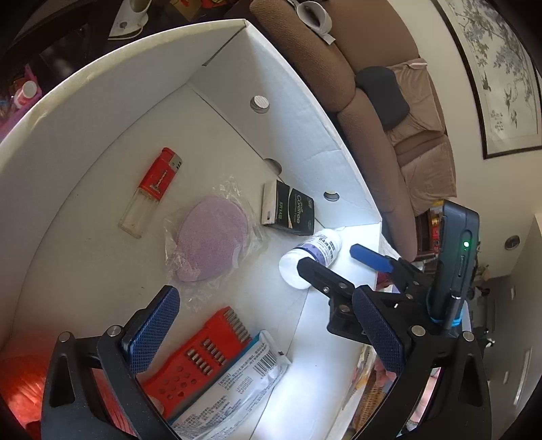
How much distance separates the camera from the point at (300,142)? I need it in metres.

By my estimate, the point at (300,142) is 0.213m from the camera.

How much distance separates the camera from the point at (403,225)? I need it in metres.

By my estimate, the point at (403,225) is 1.136m from the camera.

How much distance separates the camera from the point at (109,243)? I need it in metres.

By my estimate, the point at (109,243) is 0.123m from the camera.

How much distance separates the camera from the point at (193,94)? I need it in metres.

By my estimate, the point at (193,94) is 0.186m from the camera.

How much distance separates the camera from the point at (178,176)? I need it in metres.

By my estimate, the point at (178,176) is 0.172m from the camera.

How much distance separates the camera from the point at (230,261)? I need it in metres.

By my estimate, the point at (230,261) is 0.195m from the camera.

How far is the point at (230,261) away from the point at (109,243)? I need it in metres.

Straight-line distance, the point at (230,261) to the point at (109,243): 0.111m.

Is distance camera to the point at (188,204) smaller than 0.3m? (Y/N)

Y.

